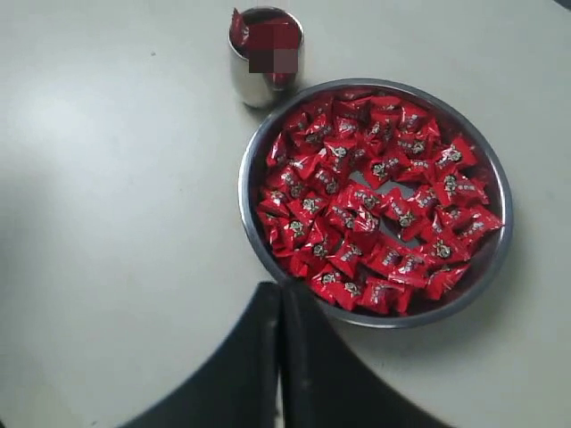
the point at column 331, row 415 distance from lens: 0.061 meters
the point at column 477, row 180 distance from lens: 0.406 meters
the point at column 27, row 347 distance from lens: 0.354 meters
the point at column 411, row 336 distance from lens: 0.366 meters
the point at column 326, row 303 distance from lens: 0.349 meters
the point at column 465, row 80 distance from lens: 0.476 meters
